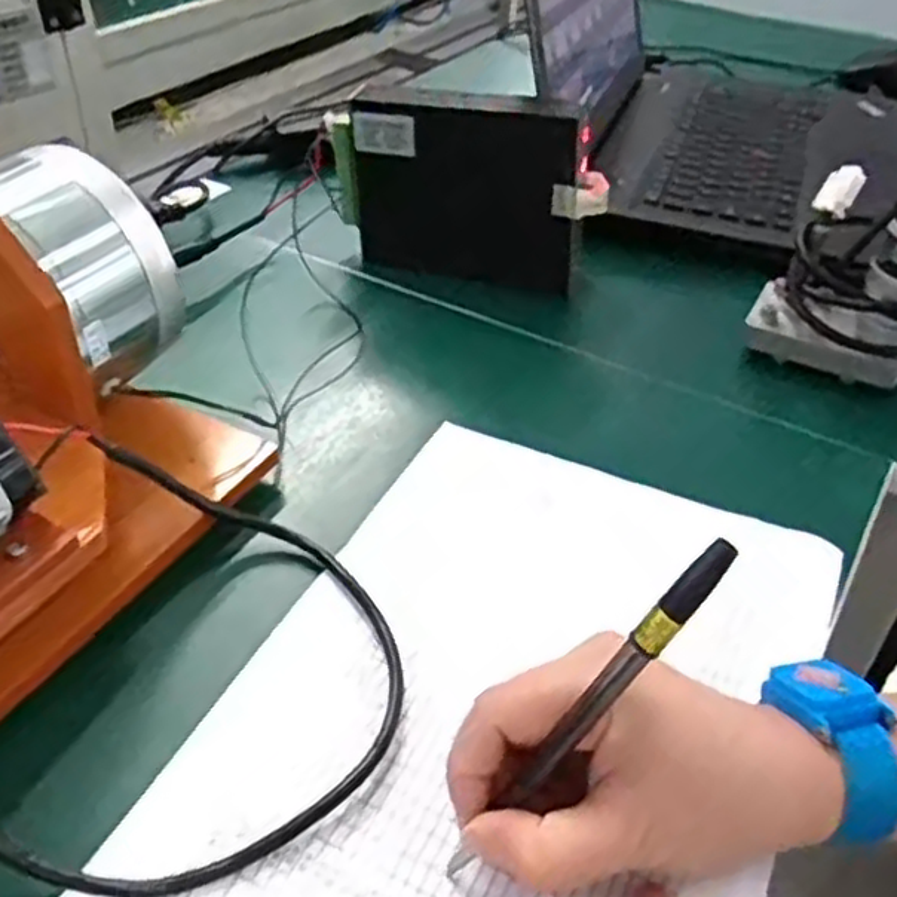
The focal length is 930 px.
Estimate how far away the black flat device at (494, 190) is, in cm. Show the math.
Edge pixels: (356, 190), (608, 190)
Real span across the line of sight ≈ 16.3 cm
Apparent span = 608 - 356 = 252 px
Distance = focal length * real span / apparent span = 930 * 16.3 / 252 = 60.2 cm
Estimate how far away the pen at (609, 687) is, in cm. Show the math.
Edge pixels: (729, 543), (449, 874)
Real span across the line of sight ≈ 13.5 cm
Apparent span = sqrt((729 - 449)^2 + (874 - 543)^2) = 434 px
Distance = focal length * real span / apparent span = 930 * 13.5 / 434 = 28.9 cm
